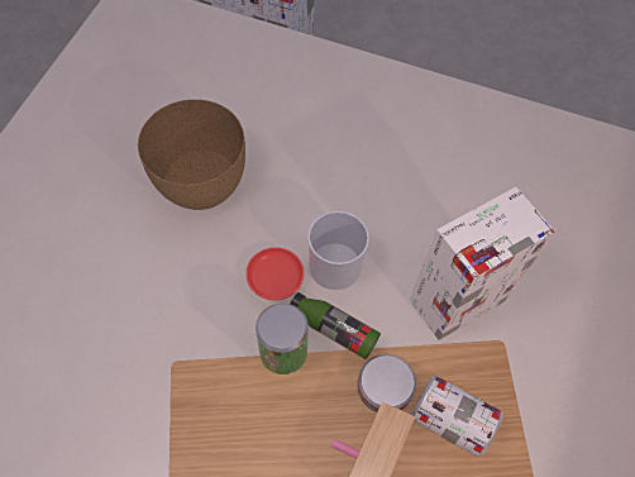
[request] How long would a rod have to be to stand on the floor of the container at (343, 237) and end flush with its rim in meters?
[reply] 0.09
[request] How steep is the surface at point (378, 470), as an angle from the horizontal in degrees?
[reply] 0
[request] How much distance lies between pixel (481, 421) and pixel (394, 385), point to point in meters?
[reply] 0.13
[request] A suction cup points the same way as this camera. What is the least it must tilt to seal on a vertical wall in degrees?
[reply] 60
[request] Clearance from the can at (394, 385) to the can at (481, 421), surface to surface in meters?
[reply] 0.01
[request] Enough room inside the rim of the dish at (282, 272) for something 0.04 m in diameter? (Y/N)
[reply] Y.
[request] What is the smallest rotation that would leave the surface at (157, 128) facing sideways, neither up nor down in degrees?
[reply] 4
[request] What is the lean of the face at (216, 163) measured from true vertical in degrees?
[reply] 90
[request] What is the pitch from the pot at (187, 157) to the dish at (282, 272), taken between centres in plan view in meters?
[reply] 0.24
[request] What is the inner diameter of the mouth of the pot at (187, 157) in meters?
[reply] 0.17
